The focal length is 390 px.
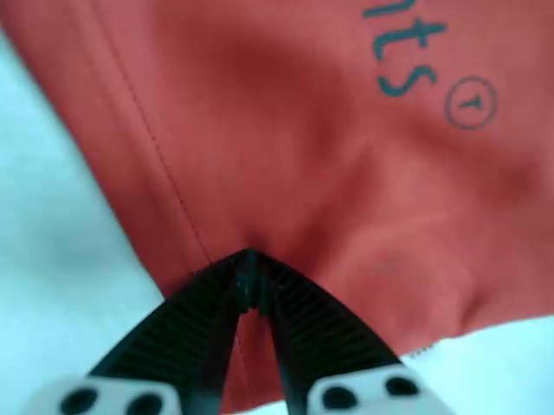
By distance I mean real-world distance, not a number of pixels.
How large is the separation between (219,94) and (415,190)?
0.072 meters

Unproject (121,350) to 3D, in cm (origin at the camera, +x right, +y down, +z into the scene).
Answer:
(-3.4, 3.2, 8.7)

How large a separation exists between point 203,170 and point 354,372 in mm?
70

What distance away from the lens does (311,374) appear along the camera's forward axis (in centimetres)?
8.1

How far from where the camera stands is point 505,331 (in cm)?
13.6

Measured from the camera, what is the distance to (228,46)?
0.362ft

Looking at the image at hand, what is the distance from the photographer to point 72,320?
0.136 m

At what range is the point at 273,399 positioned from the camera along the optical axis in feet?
0.474

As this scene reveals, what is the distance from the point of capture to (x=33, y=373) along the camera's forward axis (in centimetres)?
14.5

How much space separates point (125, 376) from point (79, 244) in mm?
59

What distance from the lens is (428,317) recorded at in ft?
0.457

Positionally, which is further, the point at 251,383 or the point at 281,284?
the point at 251,383

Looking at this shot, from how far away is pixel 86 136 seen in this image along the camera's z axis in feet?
0.366

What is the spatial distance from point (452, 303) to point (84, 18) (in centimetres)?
14.6

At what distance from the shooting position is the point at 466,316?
0.141m

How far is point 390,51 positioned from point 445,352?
104 millimetres

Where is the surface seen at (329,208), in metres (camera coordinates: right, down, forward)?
(0.017, 0.000, 0.129)

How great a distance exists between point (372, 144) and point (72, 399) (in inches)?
4.06

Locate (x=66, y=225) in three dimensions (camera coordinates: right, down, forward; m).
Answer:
(-0.066, 0.006, 0.122)
